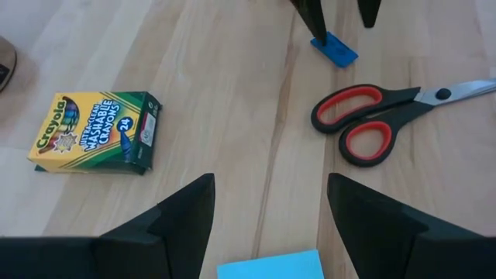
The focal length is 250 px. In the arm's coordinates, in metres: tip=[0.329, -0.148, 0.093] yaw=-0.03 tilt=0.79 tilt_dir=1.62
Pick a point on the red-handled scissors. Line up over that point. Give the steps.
Red-handled scissors: pixel (414, 101)
Where the gripper would land: (273, 218)
Offset right in the picture ≈ 0.128 m
Offset up in the picture ≈ 0.098 m
Picture right, in the arm's axes = (cos(yaw), sin(yaw)) = (cos(-0.03), sin(-0.03)) = (1.000, -0.030)
Picture up, in the arm's axes = (-sin(yaw), cos(yaw)) = (0.030, 1.000)
Move = offset right × picture right + offset up × picture up = 0.128 × (1.000, -0.030) + 0.098 × (0.030, 1.000) = (0.131, 0.094) m
Target = tip + move = (0.329, -0.148) + (0.131, 0.094) = (0.460, -0.054) m
Length of the move = √(0.131² + 0.094²) = 0.161 m
Lined up to begin with (within 0.02 m)? 0.161 ≥ 0.02, so no
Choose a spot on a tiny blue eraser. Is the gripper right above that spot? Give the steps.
Tiny blue eraser: pixel (336, 50)
Where the gripper would land: (273, 218)
Offset right in the picture ≈ 0.069 m
Offset up in the picture ≈ 0.160 m
Picture right, in the arm's axes = (cos(yaw), sin(yaw)) = (cos(-0.03), sin(-0.03)) = (1.000, -0.030)
Picture up, in the arm's axes = (-sin(yaw), cos(yaw)) = (0.030, 1.000)
Move = offset right × picture right + offset up × picture up = 0.069 × (1.000, -0.030) + 0.160 × (0.030, 1.000) = (0.074, 0.158) m
Target = tip + move = (0.329, -0.148) + (0.074, 0.158) = (0.403, 0.010) m
Length of the move = √(0.074² + 0.158²) = 0.174 m
Lined up (within 0.02 m)? 0.174 ≥ 0.02, so no
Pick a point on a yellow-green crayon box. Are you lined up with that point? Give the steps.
Yellow-green crayon box: pixel (95, 139)
Where the gripper would land: (273, 218)
Offset right in the picture ≈ -0.154 m
Offset up in the picture ≈ 0.066 m
Picture right, in the arm's axes = (cos(yaw), sin(yaw)) = (cos(-0.03), sin(-0.03)) = (1.000, -0.030)
Picture up, in the arm's axes = (-sin(yaw), cos(yaw)) = (0.030, 1.000)
Move = offset right × picture right + offset up × picture up = -0.154 × (1.000, -0.030) + 0.066 × (0.030, 1.000) = (-0.152, 0.071) m
Target = tip + move = (0.329, -0.148) + (-0.152, 0.071) = (0.177, -0.077) m
Length of the move = √((-0.152)² + 0.071²) = 0.168 m
Lined up (within 0.02 m)? 0.168 ≥ 0.02, so no
